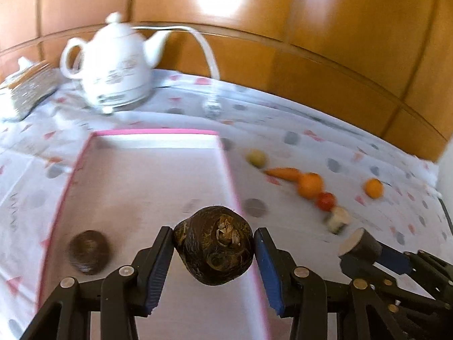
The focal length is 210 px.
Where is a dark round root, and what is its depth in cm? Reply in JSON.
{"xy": [214, 245], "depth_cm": 10.3}
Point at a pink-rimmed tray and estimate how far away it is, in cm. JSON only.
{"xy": [147, 178], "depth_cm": 24.9}
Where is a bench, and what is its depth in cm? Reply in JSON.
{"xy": [331, 130], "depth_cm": 42.9}
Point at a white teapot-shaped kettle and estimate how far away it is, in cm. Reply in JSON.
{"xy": [114, 67], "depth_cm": 29.6}
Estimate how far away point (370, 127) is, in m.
0.457
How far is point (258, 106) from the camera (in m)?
0.442
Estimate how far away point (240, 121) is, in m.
0.368
